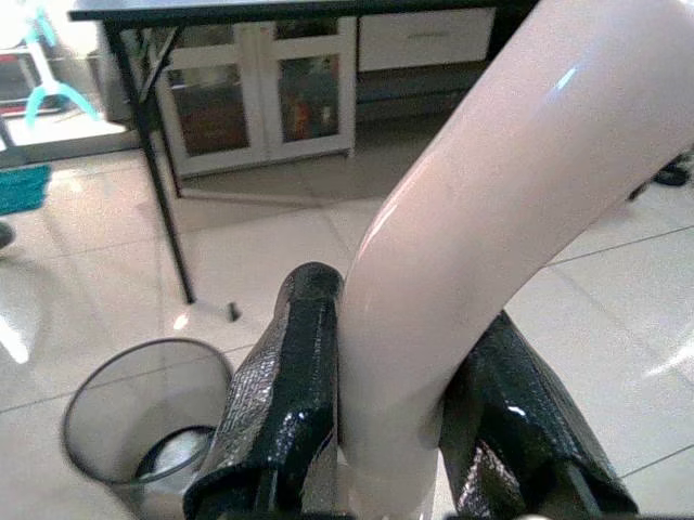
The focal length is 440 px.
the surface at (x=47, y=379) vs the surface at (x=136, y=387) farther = The surface at (x=47, y=379).
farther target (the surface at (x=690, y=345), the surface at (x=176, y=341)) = The surface at (x=690, y=345).
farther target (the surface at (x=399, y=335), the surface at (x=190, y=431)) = The surface at (x=190, y=431).
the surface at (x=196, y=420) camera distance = 32.3 in.
